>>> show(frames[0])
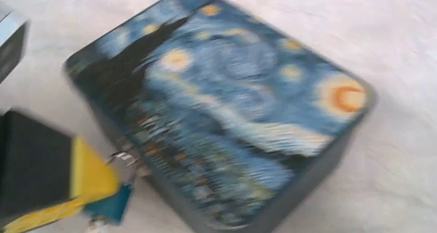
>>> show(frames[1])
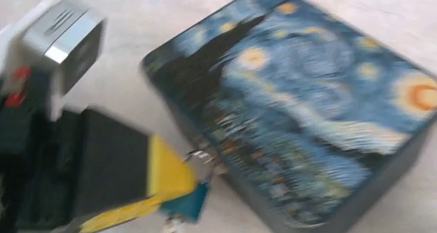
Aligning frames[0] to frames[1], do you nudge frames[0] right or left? right
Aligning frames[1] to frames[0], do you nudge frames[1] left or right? left
